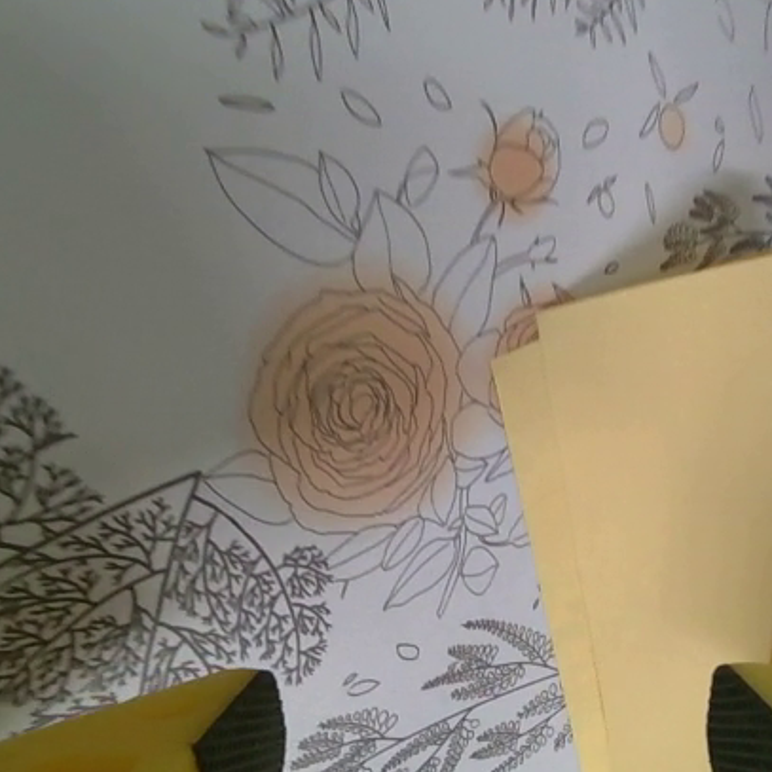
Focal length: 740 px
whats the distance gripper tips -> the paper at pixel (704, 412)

~9.2 centimetres

